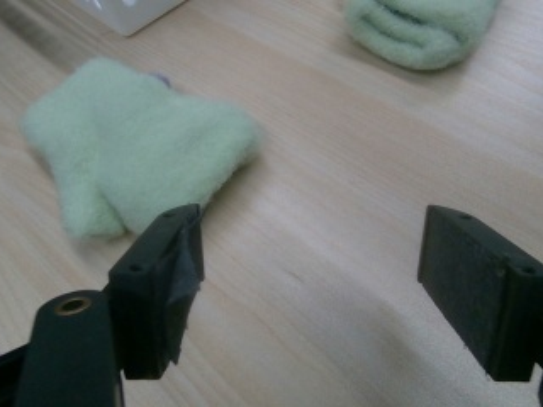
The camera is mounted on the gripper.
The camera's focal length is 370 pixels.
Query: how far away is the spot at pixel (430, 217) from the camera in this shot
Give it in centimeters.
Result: 9.5
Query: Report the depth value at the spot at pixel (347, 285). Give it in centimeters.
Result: 13.7
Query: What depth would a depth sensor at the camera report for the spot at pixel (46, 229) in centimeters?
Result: 16.8
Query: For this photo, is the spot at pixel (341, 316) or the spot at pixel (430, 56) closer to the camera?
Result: spot at pixel (341, 316)
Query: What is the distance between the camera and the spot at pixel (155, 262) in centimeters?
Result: 6.9
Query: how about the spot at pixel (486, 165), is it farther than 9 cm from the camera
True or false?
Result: true
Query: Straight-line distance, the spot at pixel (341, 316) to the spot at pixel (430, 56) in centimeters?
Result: 12.9
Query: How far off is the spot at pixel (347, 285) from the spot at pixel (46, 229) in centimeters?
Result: 13.5
